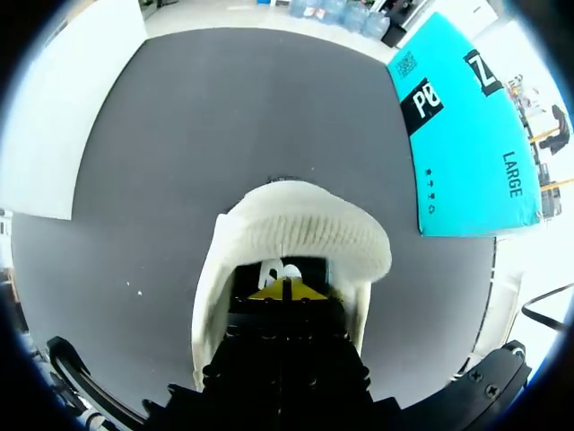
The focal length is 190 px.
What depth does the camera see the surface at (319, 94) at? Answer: about 18.1 centimeters
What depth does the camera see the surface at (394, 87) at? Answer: about 21.4 centimeters
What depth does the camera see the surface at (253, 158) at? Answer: about 15.7 centimeters
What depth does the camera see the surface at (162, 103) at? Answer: about 14.4 centimeters
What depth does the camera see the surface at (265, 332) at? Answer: about 6.7 centimeters
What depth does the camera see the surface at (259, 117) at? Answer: about 16.3 centimeters
